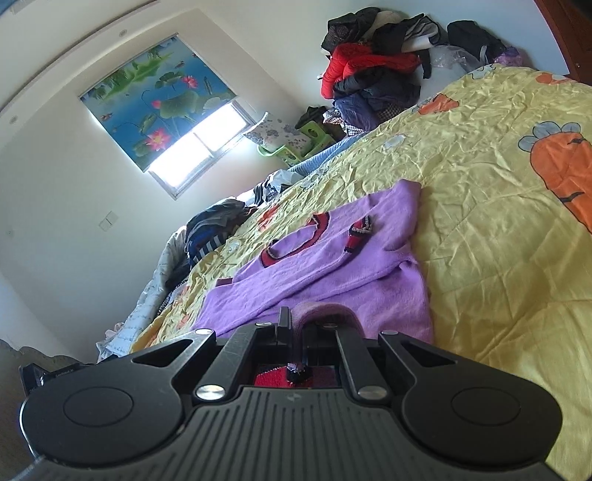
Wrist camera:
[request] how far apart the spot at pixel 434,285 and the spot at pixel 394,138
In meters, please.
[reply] About 0.47m.
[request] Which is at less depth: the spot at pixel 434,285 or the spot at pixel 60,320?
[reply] The spot at pixel 434,285.
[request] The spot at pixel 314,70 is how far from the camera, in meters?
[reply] About 2.27m.
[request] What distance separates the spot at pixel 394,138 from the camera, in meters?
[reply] About 0.58m.
